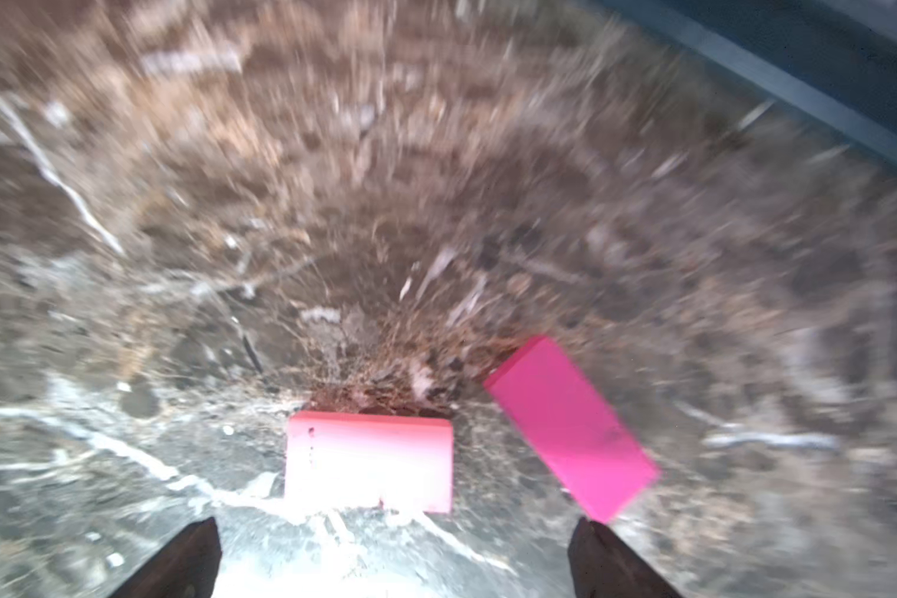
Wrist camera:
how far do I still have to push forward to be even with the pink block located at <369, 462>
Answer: 1.7 in
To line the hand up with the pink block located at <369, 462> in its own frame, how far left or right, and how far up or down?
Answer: left 0.3 in / down 0.8 in
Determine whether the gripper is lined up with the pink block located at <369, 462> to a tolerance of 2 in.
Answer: yes
